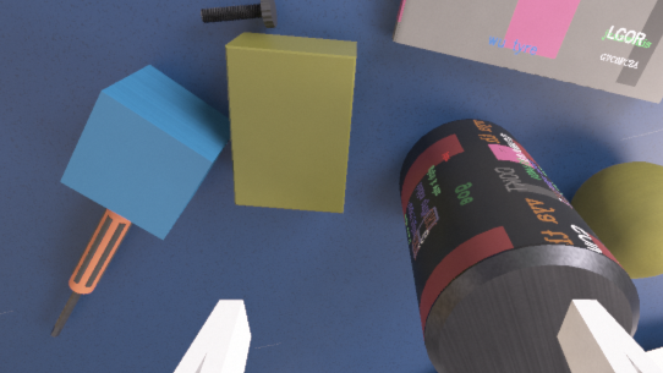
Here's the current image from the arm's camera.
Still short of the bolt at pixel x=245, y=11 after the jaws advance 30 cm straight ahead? No.
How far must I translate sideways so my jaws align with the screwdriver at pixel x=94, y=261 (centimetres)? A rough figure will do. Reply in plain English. The off-center distance of the screwdriver at pixel x=94, y=261 from the gripper centerline is 16 cm to the left.
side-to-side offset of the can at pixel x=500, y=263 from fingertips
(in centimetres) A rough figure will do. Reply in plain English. Measured sideways from the fingers, the position of the can at pixel x=500, y=263 is 3 cm to the right.
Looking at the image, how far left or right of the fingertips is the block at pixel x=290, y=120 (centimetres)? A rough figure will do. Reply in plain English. With respect to the gripper tips, the lateral displacement of the block at pixel x=290, y=120 is 4 cm to the left.
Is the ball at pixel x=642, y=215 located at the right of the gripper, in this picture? Yes.
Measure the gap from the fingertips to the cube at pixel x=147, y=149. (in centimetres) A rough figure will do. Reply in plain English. Distance from the claw tips to the cube at pixel x=147, y=149 is estimated at 15 cm.
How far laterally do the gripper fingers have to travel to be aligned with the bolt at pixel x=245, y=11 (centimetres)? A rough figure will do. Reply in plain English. The left-right offset of the bolt at pixel x=245, y=11 with respect to the end effector is 6 cm to the left.
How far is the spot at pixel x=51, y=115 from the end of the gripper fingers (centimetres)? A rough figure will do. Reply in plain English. The gap between the jaw tips and the spot at pixel x=51, y=115 is about 23 cm.
